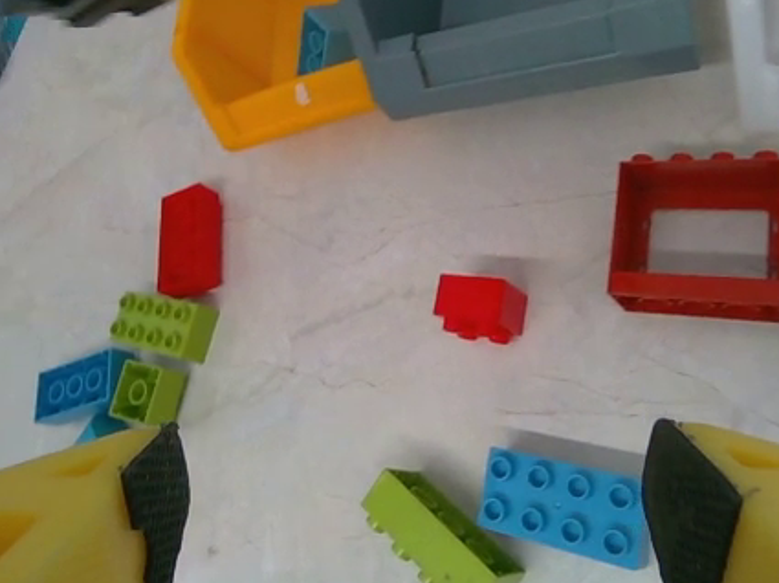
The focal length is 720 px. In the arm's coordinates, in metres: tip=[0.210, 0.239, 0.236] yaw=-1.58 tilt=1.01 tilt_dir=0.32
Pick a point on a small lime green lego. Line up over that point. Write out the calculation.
Small lime green lego: at (457, 556)
Spot straight below the gripper: (689, 520)
Gap right in the image ≈ -0.083 m
Gap up in the image ≈ -0.011 m
Image right, in the arm's axes = (cos(yaw), sin(yaw)) = (cos(-1.58), sin(-1.58)) = (-0.009, -1.000)
Image up, in the arm's axes = (-sin(yaw), cos(yaw)) = (1.000, -0.009)
Move = gap right · image right + gap up · image up = -0.083 · (-0.009, -1.000) + (-0.011) · (1.000, -0.009) = (-0.010, 0.083) m
New position = tip + move = (0.210, 0.239) + (-0.010, 0.083) = (0.200, 0.322) m
Length of the move = √((-0.010)² + 0.083²) = 0.084 m
Lined up before moving (within 0.02 m)? 0.084 ≥ 0.02, so no
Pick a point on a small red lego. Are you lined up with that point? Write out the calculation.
Small red lego: at (187, 233)
Spot straight below the gripper: (689, 520)
Gap right in the image ≈ -0.254 m
Gap up in the image ≈ 0.163 m
Image right, in the arm's axes = (cos(yaw), sin(yaw)) = (cos(-1.58), sin(-1.58)) = (-0.009, -1.000)
Image up, in the arm's axes = (-sin(yaw), cos(yaw)) = (1.000, -0.009)
Move = gap right · image right + gap up · image up = -0.254 · (-0.009, -1.000) + 0.163 · (1.000, -0.009) = (0.165, 0.253) m
New position = tip + move = (0.210, 0.239) + (0.165, 0.253) = (0.375, 0.492) m
Length of the move = √(0.165² + 0.253²) = 0.302 m
Lined up (within 0.02 m)? 0.302 ≥ 0.02, so no
